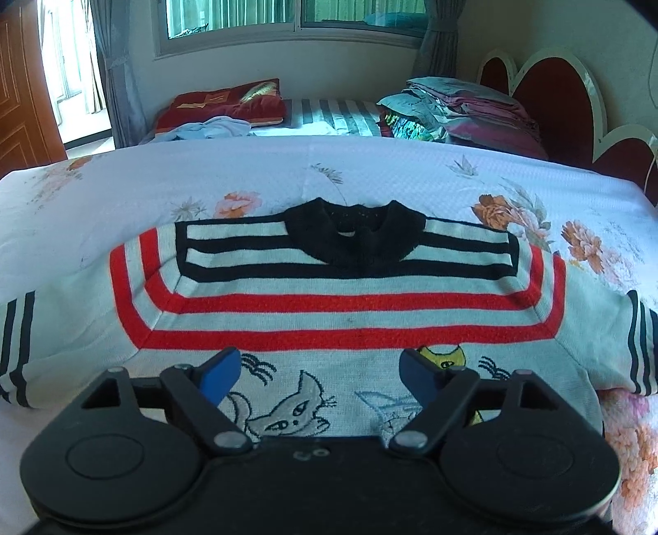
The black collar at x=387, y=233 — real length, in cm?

14.1

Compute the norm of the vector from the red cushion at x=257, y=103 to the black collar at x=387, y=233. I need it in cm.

122.1

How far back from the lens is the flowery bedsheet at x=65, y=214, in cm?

34.1

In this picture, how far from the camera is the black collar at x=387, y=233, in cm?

31.6

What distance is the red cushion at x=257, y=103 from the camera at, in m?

1.206

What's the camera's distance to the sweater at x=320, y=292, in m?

0.266

